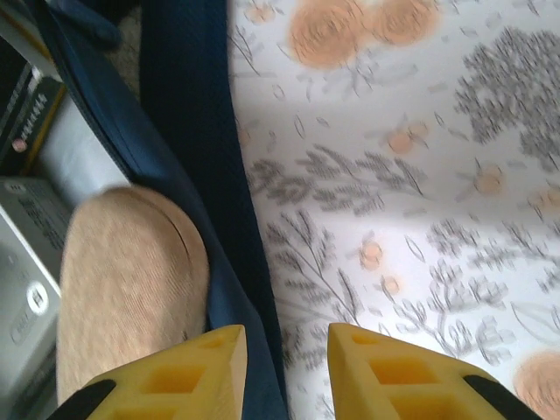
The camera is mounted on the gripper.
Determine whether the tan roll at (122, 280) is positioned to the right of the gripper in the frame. No
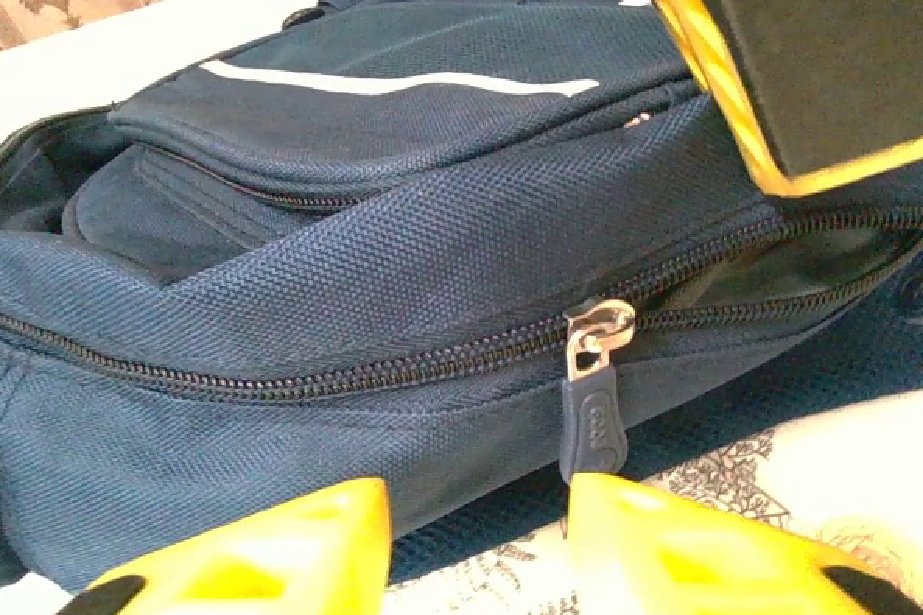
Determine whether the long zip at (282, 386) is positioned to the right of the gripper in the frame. No
